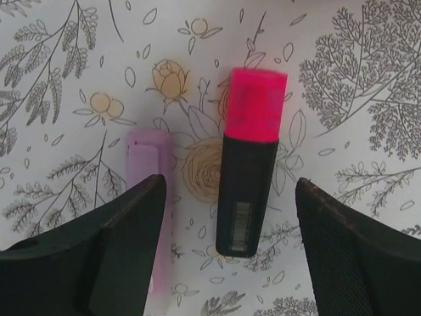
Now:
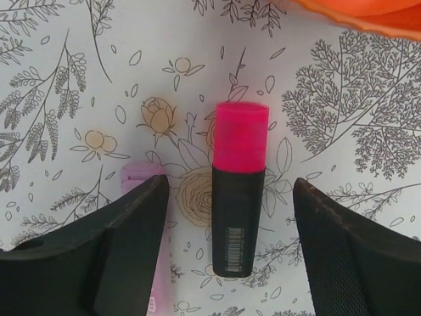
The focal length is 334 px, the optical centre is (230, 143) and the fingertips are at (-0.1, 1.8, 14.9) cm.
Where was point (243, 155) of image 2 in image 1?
[256, 125]
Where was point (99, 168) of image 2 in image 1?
[103, 134]
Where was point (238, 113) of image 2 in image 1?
[255, 79]
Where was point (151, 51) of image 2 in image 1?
[167, 10]
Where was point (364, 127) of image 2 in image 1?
[381, 103]
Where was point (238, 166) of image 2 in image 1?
[251, 134]
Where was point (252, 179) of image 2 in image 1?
[264, 152]
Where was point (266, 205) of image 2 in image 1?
[275, 181]
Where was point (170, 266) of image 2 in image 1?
[170, 245]
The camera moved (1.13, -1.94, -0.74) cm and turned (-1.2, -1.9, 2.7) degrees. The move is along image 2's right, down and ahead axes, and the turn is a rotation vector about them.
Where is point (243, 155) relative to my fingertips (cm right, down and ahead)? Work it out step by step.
Same point in image 1: (256, 125)
Lens distortion: small
Corrected for the turn = (256, 125) rotated by (1.2, 1.9, -2.7) degrees = (266, 116)
Disparity in y = 116 − 155 = -39 px
Pixels from centre = 116 − 143 = -27 px
Depth = (focal length × move down − pixels from centre × move ahead) / disparity = (334 × (-1.94) − (-27) × (-0.74)) / (-39) = (-647.96 − 19.98) / (-39) = -667.94 / (-39) = 17.1 cm
Right of the camera = (x − centre x) × depth / focal length = (243 − 230) × 17.1 / 334 = 0.7 cm
Down from the camera = (y − centre y) × depth / focal length = (155 − 143) × 17.1 / 334 = 0.6 cm
From the fingertips = (right, down, depth) − fingertips = (0.7, 0.6, 17.1) − (-0.1, 1.8, 14.9) = (0.8, -1.2, 2.2) cm
Is that point where the fingertips would close? no
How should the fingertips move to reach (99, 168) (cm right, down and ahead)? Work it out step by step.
Same point in image 1: (103, 134)
Lens distortion: small
Corrected for the turn = (103, 134) rotated by (1.2, 1.9, -2.7) degrees = (115, 133)
Disparity in y = 133 − 168 = -35 px
Pixels from centre = 133 − 143 = -10 px
Depth = (focal length × move down − pixels from centre × move ahead) / disparity = (334 × (-1.94) − (-10) × (-0.74)) / (-35) = (-647.96 − 7.4) / (-35) = -655.36 / (-35) = 18.7 cm
Right of the camera = (x − centre x) × depth / focal length = (99 − 230) × 18.7 / 334 = -7.3 cm
Down from the camera = (y − centre y) × depth / focal length = (168 − 143) × 18.7 / 334 = 1.4 cm
From the fingertips = (right, down, depth) − fingertips = (-7.3, 1.4, 18.7) − (-0.1, 1.8, 14.9) = (-7.2, -0.4, 3.8) cm
Is that point where the fingertips would close? no
